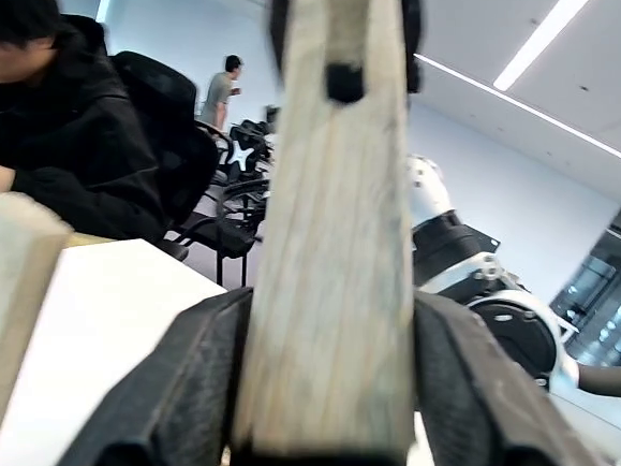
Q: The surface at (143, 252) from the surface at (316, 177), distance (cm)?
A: 65.7cm
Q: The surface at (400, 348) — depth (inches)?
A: 2.9in
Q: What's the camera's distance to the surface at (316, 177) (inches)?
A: 3.6in
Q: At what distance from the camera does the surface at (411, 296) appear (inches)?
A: 3.1in
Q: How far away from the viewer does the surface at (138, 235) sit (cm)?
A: 72.4cm
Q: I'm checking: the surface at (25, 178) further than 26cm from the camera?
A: yep
